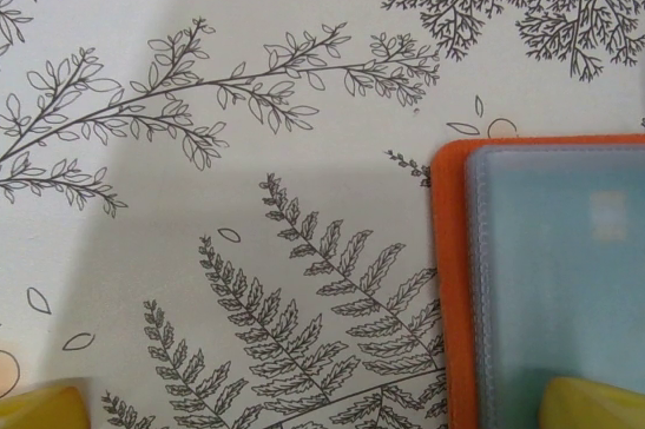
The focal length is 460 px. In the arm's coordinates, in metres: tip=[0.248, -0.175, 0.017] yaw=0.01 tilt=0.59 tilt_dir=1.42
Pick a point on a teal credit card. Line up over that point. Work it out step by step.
Teal credit card: pixel (572, 224)
Going straight down, the gripper lands at: (308, 399)
Error right in the picture ~ 0.054 m
Error up in the picture ~ 0.035 m
Picture right, in the arm's axes = (cos(yaw), sin(yaw)) = (cos(0.01), sin(0.01)) = (1.000, 0.010)
Picture up, in the arm's axes = (-sin(yaw), cos(yaw)) = (-0.010, 1.000)
Move = error right * picture right + error up * picture up = 0.054 * (1.000, 0.010) + 0.035 * (-0.010, 1.000) = (0.054, 0.036) m
Goal = tip + move = (0.248, -0.175) + (0.054, 0.036) = (0.302, -0.139) m
Length of the move = sqrt(0.054**2 + 0.036**2) = 0.065 m
Lined up before the move (within 0.02 m)? 0.065 >= 0.02, so no
